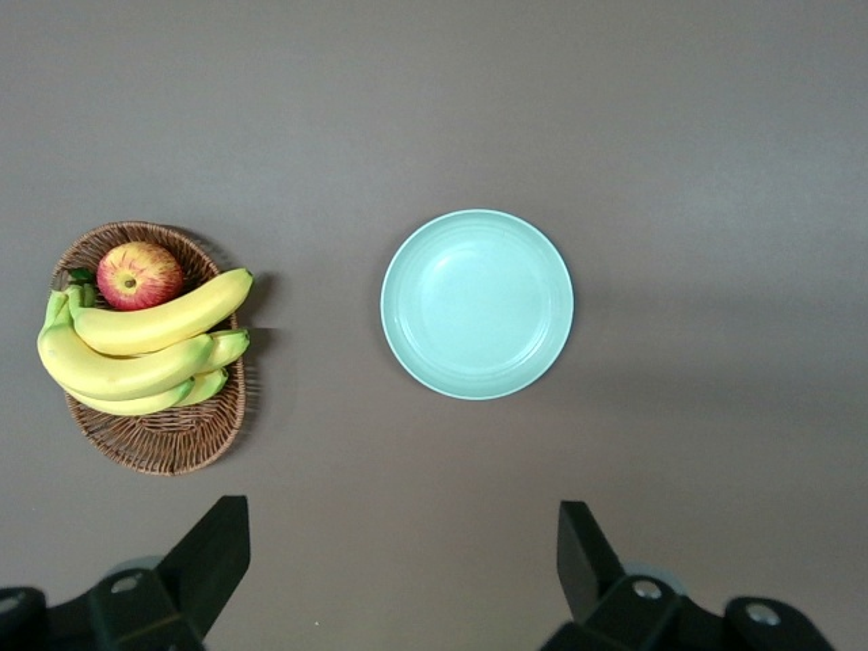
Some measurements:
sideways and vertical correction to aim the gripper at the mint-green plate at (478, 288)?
Right: 5.2 centimeters; up: 7.3 centimeters
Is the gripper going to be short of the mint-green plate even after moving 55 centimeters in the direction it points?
No
